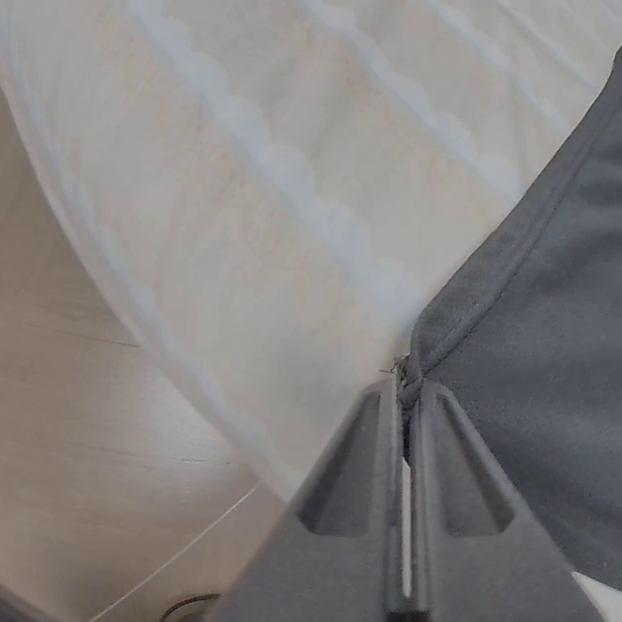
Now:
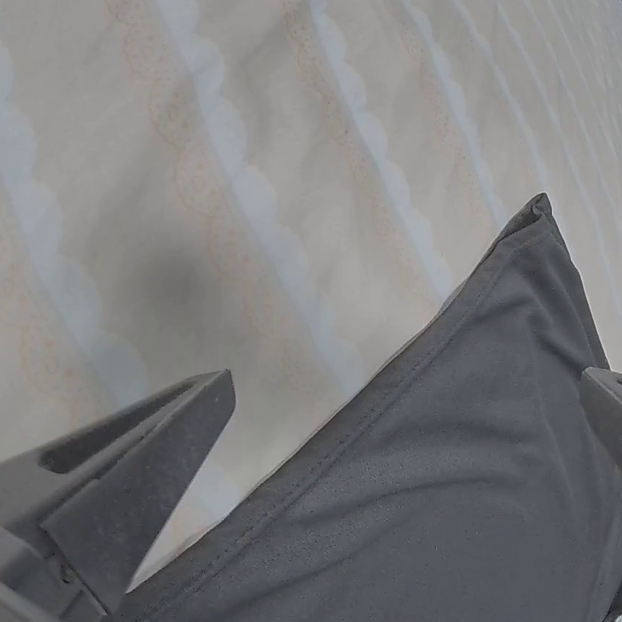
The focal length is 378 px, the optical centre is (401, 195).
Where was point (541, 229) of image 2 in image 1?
out of view
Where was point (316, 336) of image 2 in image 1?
[526, 86]
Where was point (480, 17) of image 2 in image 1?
out of view
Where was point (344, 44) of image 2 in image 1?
out of view
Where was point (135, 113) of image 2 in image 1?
out of view
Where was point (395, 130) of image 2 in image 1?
out of view
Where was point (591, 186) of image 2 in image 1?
out of view
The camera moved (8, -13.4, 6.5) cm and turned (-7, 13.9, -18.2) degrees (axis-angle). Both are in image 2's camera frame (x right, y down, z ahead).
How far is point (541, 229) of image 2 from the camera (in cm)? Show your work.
Match in image 1: out of view, so can't triangulate
Depth by eye ≈ 27.2 cm
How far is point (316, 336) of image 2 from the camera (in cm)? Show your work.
Match in image 1: (526, 86)
Lens distortion: too large to triangulate
Depth by eye ≈ 15.6 cm
